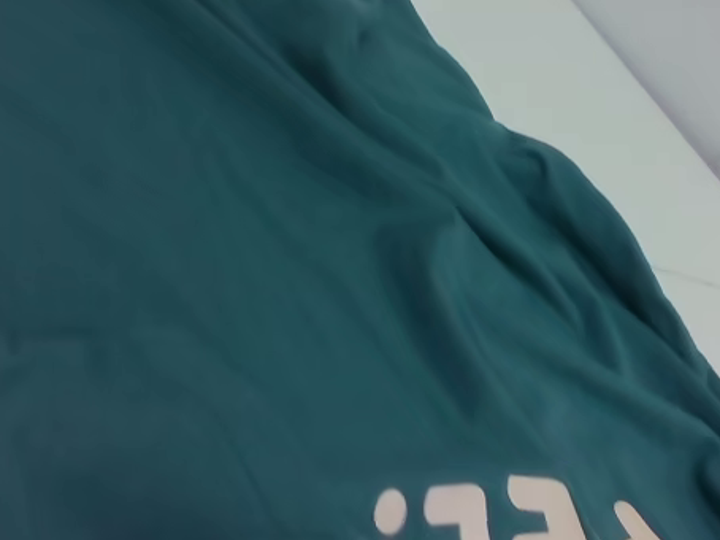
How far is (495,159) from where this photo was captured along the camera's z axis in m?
0.571

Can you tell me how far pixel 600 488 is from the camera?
1.322ft

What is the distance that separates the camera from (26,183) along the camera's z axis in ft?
1.026

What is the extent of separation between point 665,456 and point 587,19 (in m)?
0.749

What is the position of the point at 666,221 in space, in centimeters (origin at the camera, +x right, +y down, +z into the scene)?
(23.6, -3.7, 74.5)

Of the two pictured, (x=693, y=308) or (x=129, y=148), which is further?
(x=693, y=308)

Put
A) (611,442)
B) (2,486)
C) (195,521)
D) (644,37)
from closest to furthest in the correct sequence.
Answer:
(2,486), (195,521), (611,442), (644,37)

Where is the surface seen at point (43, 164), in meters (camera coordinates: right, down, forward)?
(-0.105, -0.035, 0.324)

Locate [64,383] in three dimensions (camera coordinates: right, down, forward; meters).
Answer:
(-0.076, 0.029, 0.251)

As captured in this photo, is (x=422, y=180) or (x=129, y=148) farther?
(x=422, y=180)

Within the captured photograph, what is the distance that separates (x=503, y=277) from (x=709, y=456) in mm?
126

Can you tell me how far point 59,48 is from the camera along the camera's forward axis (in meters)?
0.379

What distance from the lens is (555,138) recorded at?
71.4 cm

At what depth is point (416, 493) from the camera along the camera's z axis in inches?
12.61

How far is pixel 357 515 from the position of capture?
293 mm

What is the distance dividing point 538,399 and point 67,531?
24.3cm

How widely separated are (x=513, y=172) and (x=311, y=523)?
34.4cm

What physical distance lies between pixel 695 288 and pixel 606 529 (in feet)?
1.090

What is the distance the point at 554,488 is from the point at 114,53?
0.248 metres

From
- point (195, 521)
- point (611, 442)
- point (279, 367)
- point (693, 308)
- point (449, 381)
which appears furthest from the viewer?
point (693, 308)

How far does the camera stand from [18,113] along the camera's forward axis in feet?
1.102

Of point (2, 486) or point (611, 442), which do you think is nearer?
point (2, 486)

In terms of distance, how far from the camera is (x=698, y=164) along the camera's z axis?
0.943 metres
